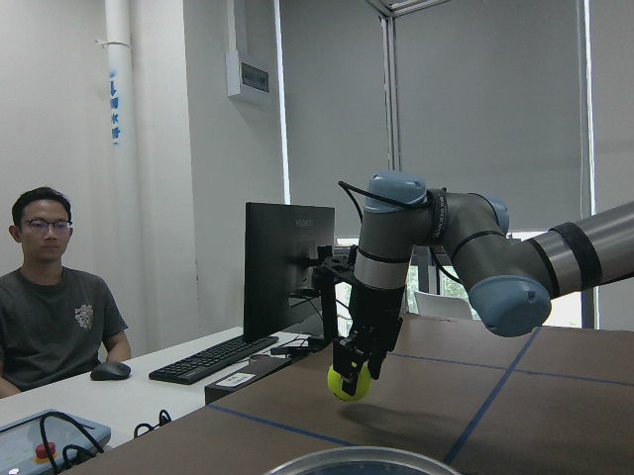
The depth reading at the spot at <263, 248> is 3.5 ft.
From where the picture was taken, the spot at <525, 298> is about 1.6 ft away.
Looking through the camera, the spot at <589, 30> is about 7.1 ft away.
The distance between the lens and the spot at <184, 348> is 5.0 ft.
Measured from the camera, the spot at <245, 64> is 8.6 ft away.
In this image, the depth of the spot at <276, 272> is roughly 3.7 ft.
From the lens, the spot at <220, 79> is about 8.3 ft away.
